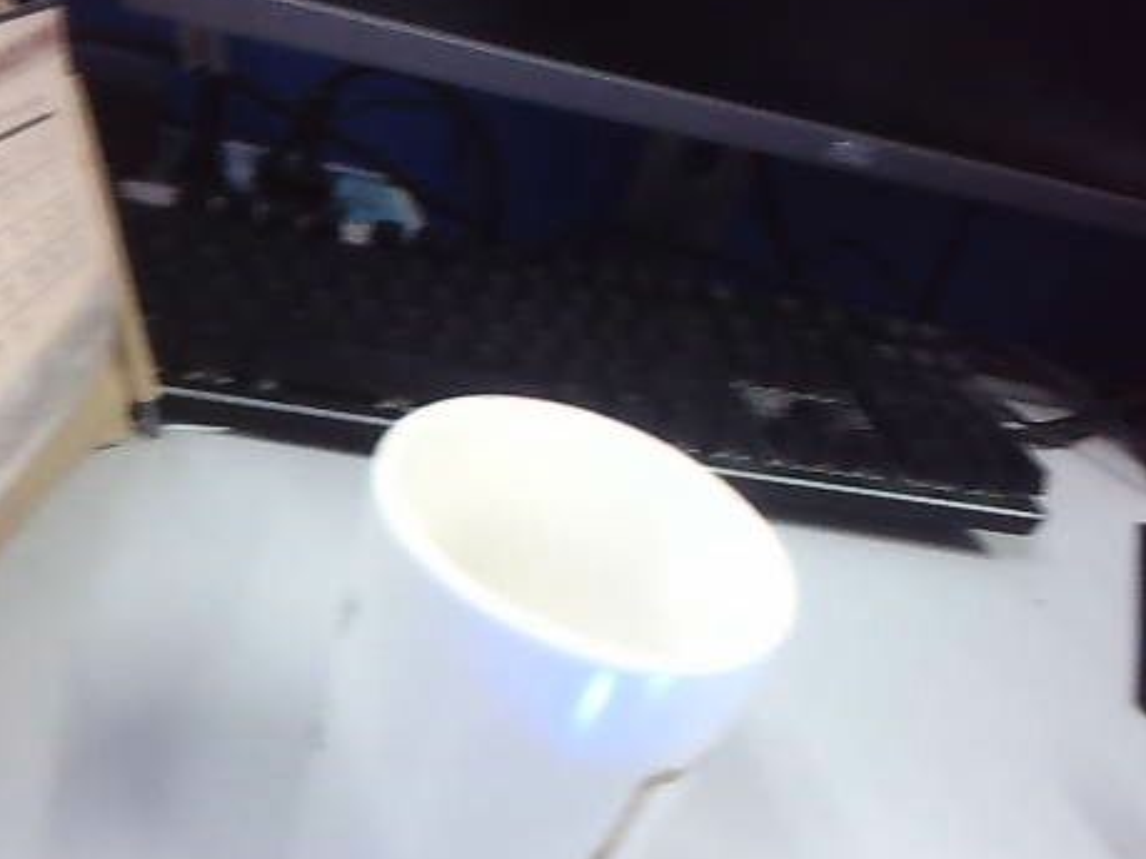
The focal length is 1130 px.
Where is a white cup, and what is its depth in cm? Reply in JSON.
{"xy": [573, 603], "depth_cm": 25.1}
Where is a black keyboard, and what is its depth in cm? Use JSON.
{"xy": [305, 335], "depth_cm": 42.9}
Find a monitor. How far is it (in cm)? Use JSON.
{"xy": [1027, 43], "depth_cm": 50.8}
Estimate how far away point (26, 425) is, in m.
0.323
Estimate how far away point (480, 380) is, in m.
0.442
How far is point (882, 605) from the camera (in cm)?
46.1
